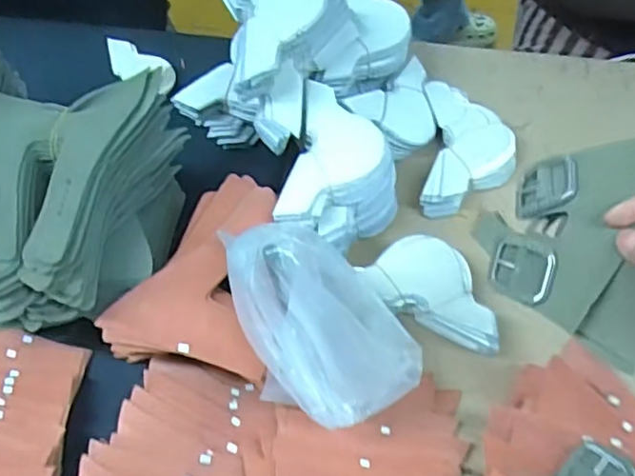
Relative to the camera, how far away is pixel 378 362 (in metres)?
0.494

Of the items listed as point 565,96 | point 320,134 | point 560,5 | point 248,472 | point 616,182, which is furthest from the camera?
point 560,5

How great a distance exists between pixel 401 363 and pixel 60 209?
0.312 meters

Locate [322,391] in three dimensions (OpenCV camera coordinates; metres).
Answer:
(0.004, 0.121, 0.488)

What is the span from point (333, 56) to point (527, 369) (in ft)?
1.227

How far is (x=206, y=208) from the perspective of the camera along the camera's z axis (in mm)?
587

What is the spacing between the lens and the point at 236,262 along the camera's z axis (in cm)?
48.0

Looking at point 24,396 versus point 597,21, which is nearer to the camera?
point 24,396

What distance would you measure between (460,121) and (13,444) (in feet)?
1.804

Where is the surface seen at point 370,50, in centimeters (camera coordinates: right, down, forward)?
(5.8, -20.3, 67.0)

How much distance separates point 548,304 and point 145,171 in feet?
1.170

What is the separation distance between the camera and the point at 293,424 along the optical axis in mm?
558

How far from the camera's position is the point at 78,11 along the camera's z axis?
3.951 feet

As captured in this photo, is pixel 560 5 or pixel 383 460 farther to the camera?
pixel 560 5

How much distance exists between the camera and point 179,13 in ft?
4.195

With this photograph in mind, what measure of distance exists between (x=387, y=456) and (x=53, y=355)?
0.328m

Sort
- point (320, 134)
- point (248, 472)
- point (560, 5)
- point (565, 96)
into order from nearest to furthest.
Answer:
1. point (248, 472)
2. point (320, 134)
3. point (565, 96)
4. point (560, 5)

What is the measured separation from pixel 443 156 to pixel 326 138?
0.155m

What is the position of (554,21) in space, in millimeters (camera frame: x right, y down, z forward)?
(342, -313, 880)

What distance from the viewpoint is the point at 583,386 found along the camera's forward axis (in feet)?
1.691

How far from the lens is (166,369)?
1.868 feet

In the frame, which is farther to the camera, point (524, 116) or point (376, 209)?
point (524, 116)

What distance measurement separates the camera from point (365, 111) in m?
0.663
